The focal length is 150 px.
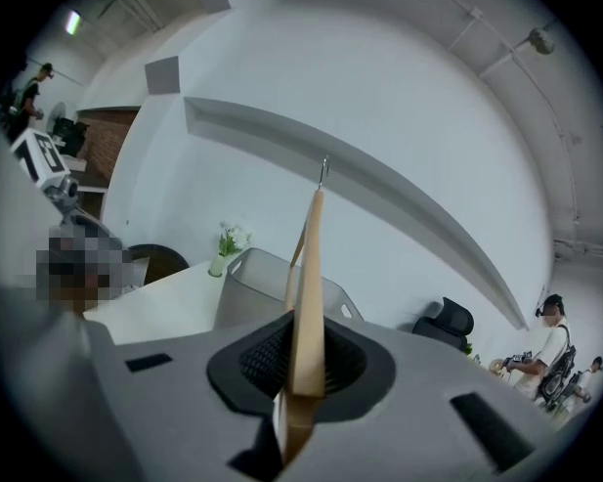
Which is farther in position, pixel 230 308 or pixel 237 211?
pixel 237 211

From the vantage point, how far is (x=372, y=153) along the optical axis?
48.5 centimetres

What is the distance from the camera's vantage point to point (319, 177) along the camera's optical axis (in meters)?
0.665

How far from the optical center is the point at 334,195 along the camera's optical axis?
0.672 metres

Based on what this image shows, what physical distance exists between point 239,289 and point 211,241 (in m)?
0.561

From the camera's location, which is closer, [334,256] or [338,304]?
[338,304]

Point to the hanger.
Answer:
(306, 278)

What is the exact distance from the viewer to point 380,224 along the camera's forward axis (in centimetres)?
68.1

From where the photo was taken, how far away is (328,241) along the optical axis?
693 mm

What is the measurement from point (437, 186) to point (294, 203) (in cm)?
66.3

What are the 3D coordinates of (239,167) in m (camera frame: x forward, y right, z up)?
(0.668, -0.311, 0.370)

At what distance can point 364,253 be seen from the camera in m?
0.696

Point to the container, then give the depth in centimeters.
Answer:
[247,287], 27.4 centimeters

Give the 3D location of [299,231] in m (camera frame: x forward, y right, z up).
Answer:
(0.689, -0.009, 0.046)

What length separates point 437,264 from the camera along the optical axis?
2.284 feet

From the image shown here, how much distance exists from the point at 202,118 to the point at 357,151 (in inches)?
35.67

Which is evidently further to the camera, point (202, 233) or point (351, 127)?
point (202, 233)

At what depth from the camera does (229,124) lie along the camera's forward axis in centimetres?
64.5

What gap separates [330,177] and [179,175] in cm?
85.9
